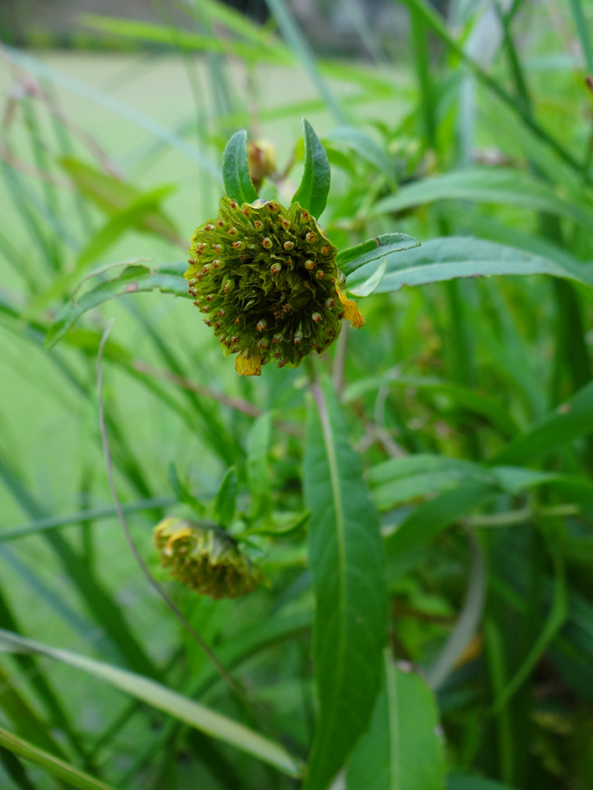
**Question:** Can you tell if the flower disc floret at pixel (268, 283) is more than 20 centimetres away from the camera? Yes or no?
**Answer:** no

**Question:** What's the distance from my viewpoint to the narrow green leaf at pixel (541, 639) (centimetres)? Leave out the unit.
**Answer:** 15.3

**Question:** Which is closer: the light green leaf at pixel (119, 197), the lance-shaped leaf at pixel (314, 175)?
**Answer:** lance-shaped leaf

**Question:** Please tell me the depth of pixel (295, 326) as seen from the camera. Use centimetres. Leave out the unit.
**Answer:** 9.9

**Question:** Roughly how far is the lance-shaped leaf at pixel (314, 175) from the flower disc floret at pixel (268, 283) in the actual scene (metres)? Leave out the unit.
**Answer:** 0.014

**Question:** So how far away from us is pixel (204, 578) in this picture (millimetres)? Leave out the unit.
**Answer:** 122

